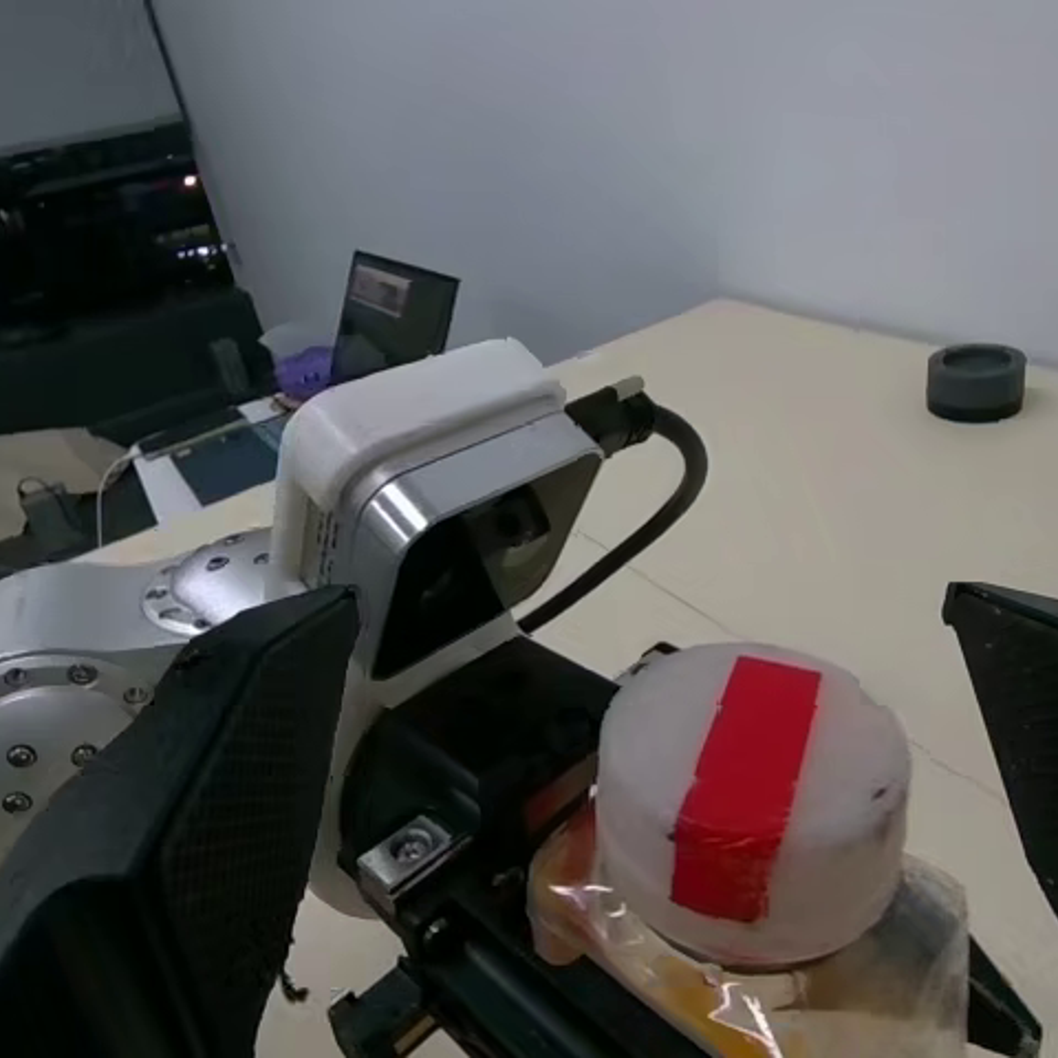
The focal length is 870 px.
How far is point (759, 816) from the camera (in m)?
0.09
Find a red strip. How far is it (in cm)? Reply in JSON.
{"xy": [737, 805], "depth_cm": 9.2}
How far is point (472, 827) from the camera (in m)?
0.13
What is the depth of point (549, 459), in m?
0.13
